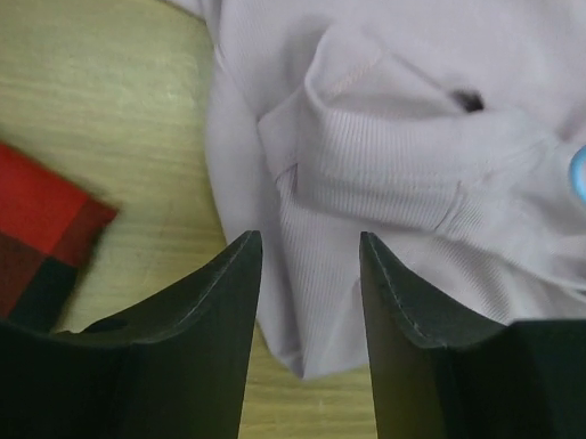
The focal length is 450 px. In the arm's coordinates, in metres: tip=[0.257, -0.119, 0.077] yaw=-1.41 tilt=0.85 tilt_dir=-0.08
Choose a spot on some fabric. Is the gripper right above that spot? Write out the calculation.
Fabric: pixel (355, 21)
Where the gripper would land: (285, 222)
Error right in the image ~ 0.034 m
Error up in the image ~ 0.092 m
Image right, in the arm's axes = (cos(yaw), sin(yaw)) = (cos(-1.41), sin(-1.41)) = (0.160, -0.987)
Image up, in the arm's axes = (-sin(yaw), cos(yaw)) = (0.987, 0.160)
Move = error right * image right + error up * image up = 0.034 * (0.160, -0.987) + 0.092 * (0.987, 0.160) = (0.096, -0.019) m
Goal = tip + move = (0.257, -0.119) + (0.096, -0.019) = (0.353, -0.138) m
Length of the move = sqrt(0.096**2 + (-0.019)**2) = 0.098 m
Lined up (within 0.02 m)? 0.098 >= 0.02, so no
